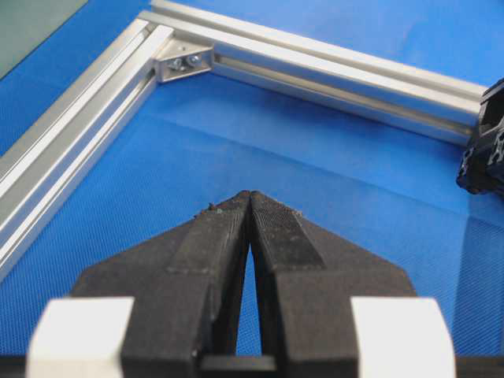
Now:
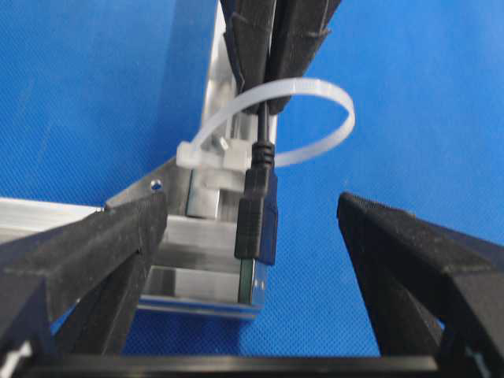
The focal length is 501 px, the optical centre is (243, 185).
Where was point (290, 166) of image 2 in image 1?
out of view
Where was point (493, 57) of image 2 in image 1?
out of view
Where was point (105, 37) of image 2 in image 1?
out of view
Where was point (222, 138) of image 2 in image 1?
out of view
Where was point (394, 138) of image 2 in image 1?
out of view
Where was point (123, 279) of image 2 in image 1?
on the gripper
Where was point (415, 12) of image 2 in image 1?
out of view
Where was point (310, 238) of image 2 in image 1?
out of view
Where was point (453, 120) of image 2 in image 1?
out of view
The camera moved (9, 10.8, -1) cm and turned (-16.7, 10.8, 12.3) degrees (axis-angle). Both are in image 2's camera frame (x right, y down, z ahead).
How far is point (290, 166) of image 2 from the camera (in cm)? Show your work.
In image 1: out of view, so can't triangulate
Depth ≈ 21.5 cm
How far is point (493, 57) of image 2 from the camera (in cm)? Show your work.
In image 1: out of view, so can't triangulate
Depth ≈ 25.2 cm
